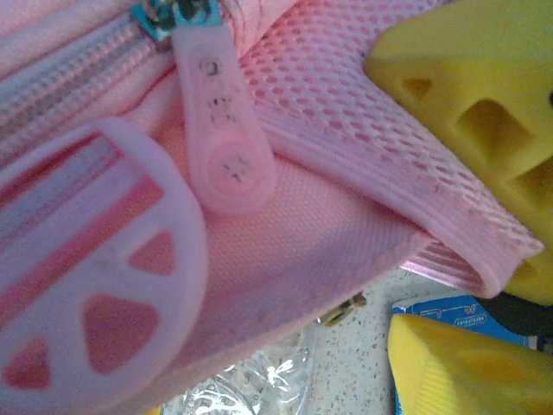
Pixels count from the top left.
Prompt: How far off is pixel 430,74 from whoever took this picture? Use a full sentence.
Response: Pixel 430,74 sits 6.1 centimeters from the camera.

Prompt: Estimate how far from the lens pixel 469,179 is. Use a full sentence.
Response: The depth of pixel 469,179 is 6.2 centimeters.

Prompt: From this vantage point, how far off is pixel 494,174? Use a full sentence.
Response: Pixel 494,174 has a depth from the camera of 6.0 centimeters.

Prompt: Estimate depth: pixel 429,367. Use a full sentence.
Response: The camera depth at pixel 429,367 is 6.8 centimeters.

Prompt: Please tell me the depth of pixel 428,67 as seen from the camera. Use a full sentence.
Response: The distance between the lens and pixel 428,67 is 6.1 centimeters.

